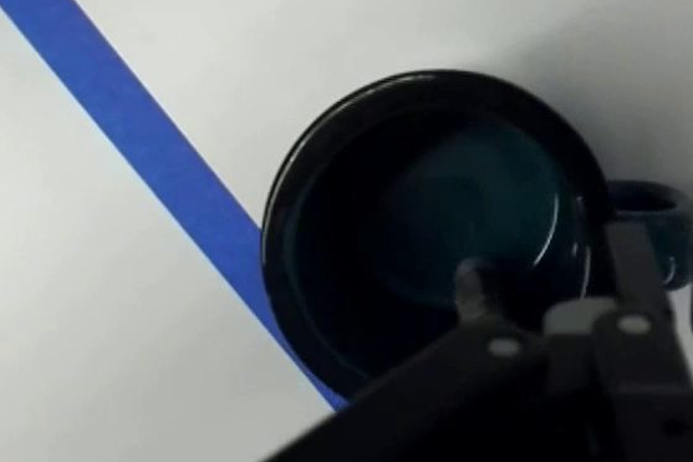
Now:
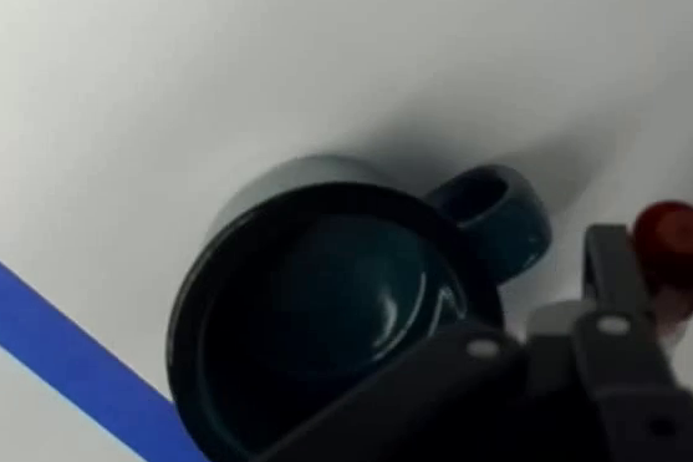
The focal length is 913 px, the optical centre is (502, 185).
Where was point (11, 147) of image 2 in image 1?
[279, 112]
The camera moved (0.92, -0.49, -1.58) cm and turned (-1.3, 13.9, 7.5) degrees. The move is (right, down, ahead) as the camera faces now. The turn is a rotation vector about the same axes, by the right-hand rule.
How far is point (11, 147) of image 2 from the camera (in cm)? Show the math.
In image 1: (279, 112)
Lens distortion: small
With the camera's turn undone = (279, 112) rotated by (1.3, -13.9, -7.5) degrees = (14, 131)
Disparity in y = 131 - 147 = -16 px
Pixels from centre = 131 - 185 = -54 px
Depth = (focal length * move down - pixels from centre * move ahead) / disparity = (913 * (-0.49) - (-54) * (-1.58)) / (-16) = (-447.37 - 85.32) / (-16) = -532.69 / (-16) = 33.3 cm
